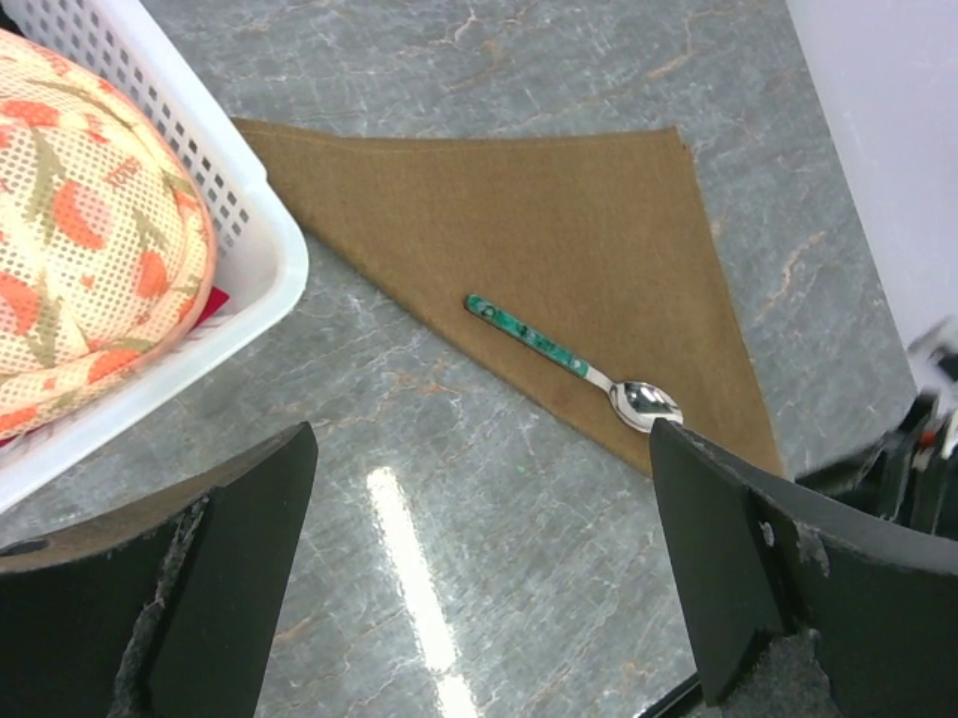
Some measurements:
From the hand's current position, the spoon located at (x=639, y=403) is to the right.
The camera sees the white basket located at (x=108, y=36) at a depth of 11.2 inches.
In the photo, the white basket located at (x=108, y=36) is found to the left of the gripper.
